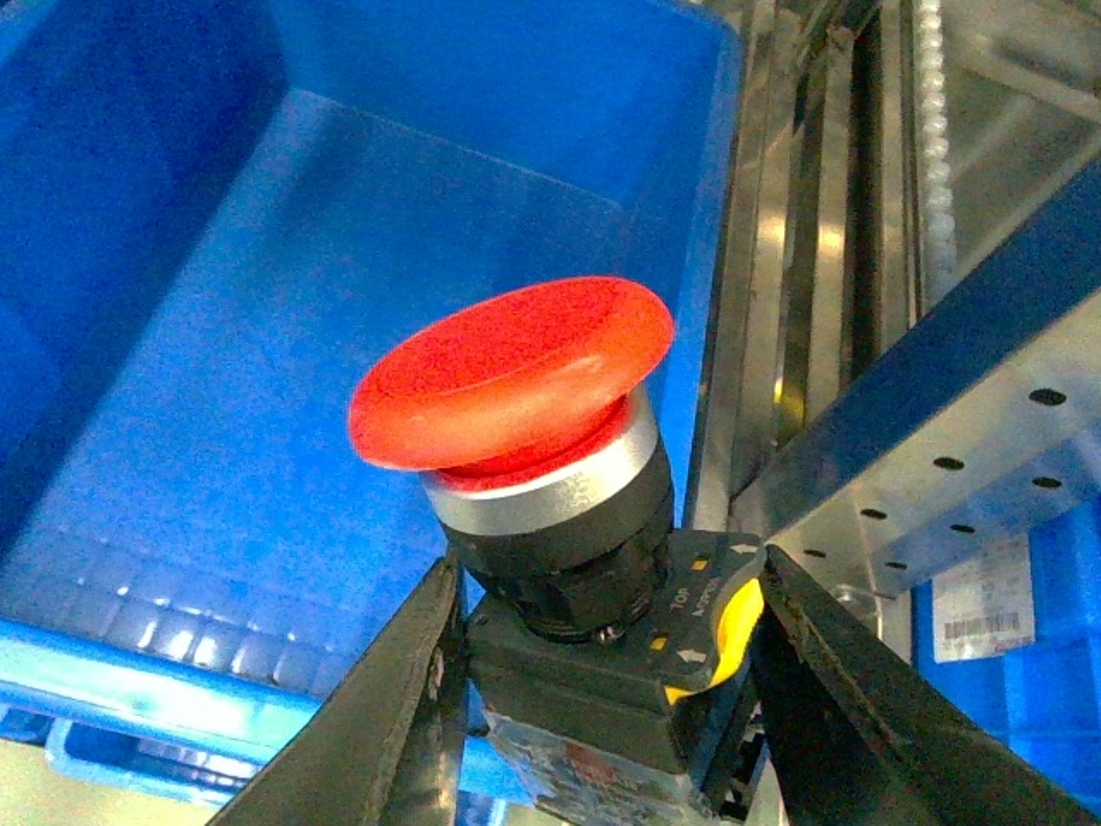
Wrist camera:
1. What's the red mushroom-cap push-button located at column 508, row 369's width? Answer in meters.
~0.033 meters
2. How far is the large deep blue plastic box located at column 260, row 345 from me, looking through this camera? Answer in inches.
~17.0 inches
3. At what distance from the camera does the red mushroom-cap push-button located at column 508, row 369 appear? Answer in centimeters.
~6.8 centimeters
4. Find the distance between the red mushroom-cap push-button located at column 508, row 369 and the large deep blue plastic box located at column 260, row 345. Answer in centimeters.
~40.8 centimeters
